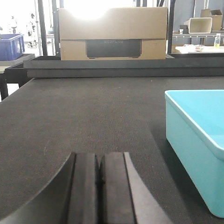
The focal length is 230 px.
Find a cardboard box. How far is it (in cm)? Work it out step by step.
Location: (112, 32)
Edges: (59, 34), (166, 33)
Span in the image = sqrt((166 - 59)^2 + (34 - 33)^2) = 107 px
True span ≈ 50.7 cm
Distance = focal length * true span / span in the image = 230 * 50.7 / 107 = 109.0 cm
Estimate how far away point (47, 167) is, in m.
0.39
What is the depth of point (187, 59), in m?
1.03
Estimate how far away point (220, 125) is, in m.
0.48
